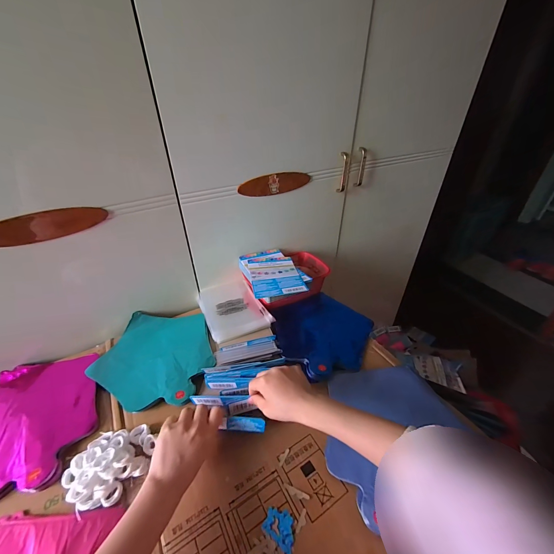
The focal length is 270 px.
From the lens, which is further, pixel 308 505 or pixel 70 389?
pixel 70 389

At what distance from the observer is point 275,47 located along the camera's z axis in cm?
59.8

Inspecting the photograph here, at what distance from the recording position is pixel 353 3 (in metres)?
0.545

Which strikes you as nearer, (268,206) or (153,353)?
(153,353)

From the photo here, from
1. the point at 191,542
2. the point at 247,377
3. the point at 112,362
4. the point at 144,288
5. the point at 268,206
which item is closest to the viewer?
the point at 191,542

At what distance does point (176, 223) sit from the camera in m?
0.643

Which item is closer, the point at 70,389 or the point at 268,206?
the point at 70,389

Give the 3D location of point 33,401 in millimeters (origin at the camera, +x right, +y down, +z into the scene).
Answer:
(-443, 226, 489)

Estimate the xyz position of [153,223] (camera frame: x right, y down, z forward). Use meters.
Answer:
(-0.285, -0.123, 0.623)

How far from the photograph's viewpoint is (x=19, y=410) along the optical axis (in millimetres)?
475

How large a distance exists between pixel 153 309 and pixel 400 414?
1.909 ft

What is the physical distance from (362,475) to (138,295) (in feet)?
1.885

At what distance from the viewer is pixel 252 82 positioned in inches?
25.06

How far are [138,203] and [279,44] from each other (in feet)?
1.537

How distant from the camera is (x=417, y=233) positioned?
1.182 meters

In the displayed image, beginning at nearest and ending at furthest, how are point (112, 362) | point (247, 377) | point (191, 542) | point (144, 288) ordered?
1. point (191, 542)
2. point (247, 377)
3. point (112, 362)
4. point (144, 288)

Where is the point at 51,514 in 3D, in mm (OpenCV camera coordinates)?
(-309, 325, 369)

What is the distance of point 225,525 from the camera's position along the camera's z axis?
14.08 inches

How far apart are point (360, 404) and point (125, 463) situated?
1.281ft

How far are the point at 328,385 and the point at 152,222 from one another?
0.520 metres

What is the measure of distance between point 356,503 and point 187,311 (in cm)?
52.9

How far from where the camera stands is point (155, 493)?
31.7cm

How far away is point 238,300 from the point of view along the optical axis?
69.0 cm
